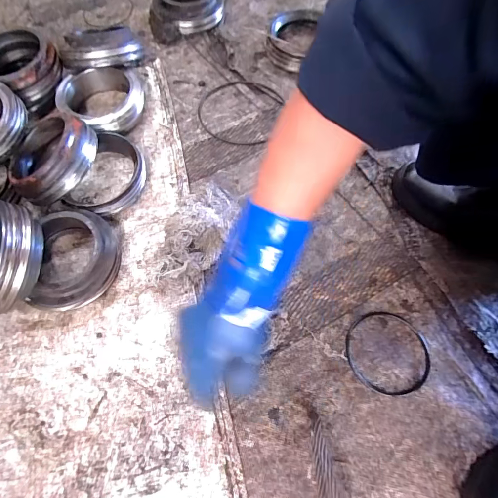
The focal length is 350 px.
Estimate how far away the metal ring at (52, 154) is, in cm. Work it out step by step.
Edges: (82, 121), (27, 200)
Physical size ≈ 15.5 cm
Apparent size = √((82 − 27)² + (200 − 121)²) = 96 px
Depth = focal length × physical size ÷ apparent size = 350 × 15.5 ÷ 96 = 56.5 cm
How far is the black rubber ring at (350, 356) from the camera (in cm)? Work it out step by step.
Edges: (344, 353), (429, 353)
Physical size ≈ 11.8 cm
Apparent size = 429 − 344 = 85 px
Depth = focal length × physical size ÷ apparent size = 350 × 11.8 ÷ 85 = 48.6 cm
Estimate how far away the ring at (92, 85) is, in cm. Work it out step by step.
Edges: (55, 100), (145, 100)
Physical size ≈ 16.6 cm
Apparent size = 145 − 55 = 90 px
Depth = focal length × physical size ÷ apparent size = 350 × 16.6 ÷ 90 = 64.6 cm
